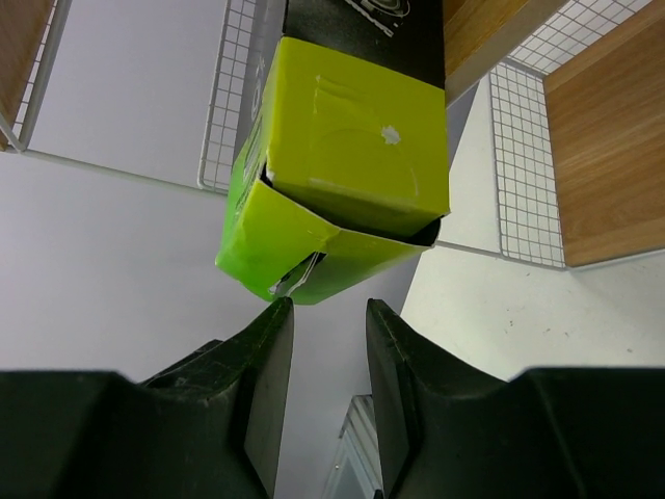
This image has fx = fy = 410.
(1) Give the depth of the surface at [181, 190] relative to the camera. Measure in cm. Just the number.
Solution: 24.8
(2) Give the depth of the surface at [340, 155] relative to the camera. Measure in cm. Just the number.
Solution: 11.0
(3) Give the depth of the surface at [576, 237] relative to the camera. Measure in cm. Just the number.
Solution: 34.4
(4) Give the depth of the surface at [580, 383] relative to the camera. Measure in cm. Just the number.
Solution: 3.3
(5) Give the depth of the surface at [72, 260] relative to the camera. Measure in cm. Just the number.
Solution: 47.9
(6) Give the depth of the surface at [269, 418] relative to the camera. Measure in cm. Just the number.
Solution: 10.0
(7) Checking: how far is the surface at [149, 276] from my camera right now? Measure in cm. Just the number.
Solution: 51.3
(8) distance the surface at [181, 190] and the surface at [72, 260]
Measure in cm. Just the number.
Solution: 32.0
